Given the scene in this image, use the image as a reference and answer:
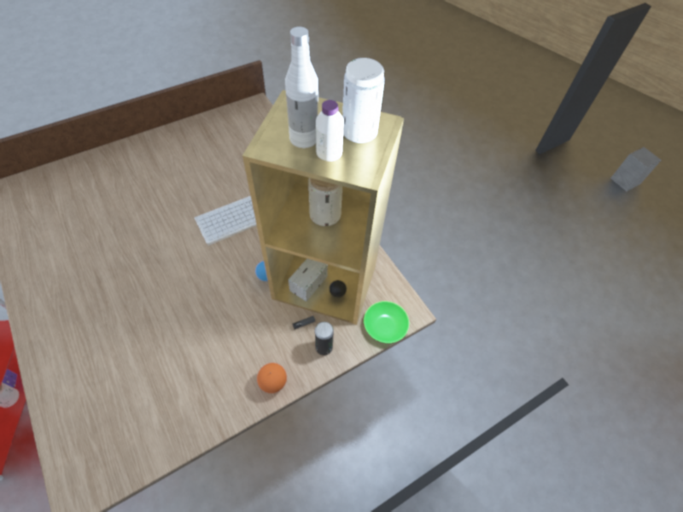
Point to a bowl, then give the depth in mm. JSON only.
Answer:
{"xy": [386, 322], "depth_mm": 1399}

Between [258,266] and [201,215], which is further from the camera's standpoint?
[201,215]

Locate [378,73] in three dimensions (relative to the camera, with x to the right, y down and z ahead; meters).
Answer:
(0.068, -0.335, 0.820)

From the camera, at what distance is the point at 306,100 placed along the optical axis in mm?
826

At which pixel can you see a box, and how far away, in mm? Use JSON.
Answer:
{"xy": [307, 278], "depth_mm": 1379}

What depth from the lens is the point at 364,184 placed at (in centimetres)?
87.4

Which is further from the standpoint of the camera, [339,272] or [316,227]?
[339,272]

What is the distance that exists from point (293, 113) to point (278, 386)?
2.421 ft

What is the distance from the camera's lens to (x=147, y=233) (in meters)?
1.55

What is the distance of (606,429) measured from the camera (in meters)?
2.12

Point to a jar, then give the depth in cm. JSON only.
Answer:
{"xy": [362, 99], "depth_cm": 84.0}

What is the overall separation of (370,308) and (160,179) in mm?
946

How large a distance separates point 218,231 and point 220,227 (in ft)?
0.06

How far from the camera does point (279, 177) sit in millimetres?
1129

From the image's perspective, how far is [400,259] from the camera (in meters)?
2.60

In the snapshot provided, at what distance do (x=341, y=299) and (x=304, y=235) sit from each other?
329 millimetres

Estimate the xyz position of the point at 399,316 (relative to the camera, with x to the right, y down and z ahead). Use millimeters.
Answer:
(183, 188, 1398)

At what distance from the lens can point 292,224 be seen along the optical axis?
119.7cm

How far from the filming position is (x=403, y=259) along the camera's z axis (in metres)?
2.60

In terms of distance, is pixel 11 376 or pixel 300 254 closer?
pixel 300 254
